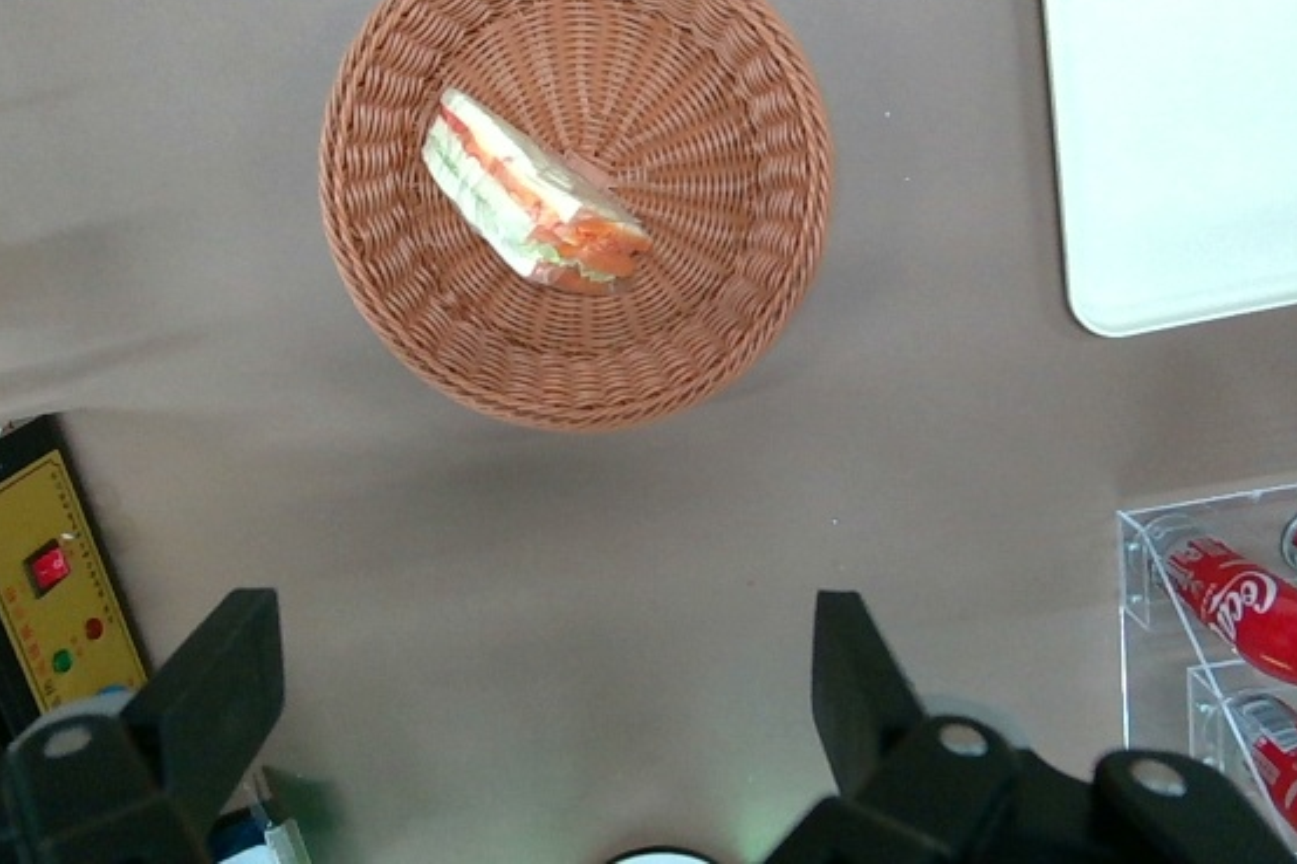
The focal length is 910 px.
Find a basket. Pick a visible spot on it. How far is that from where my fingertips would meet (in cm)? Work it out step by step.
Where the fingertips would meet: pixel (554, 605), depth ≈ 16.3 cm
Basket: pixel (619, 43), depth ≈ 54.2 cm
Ahead = object depth − fingertip depth = 54.2 − 16.3 = 37.9 cm
Right of the fingertips ≈ 1.0 cm
Down from the fingertips ≈ -21.4 cm
Total distance = √(ahead² + right² + down²) = √(37.9² + 1.0² + (-21.4)²) = 43.5 cm
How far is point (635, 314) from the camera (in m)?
0.577
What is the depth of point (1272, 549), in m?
0.633
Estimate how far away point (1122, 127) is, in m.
0.566
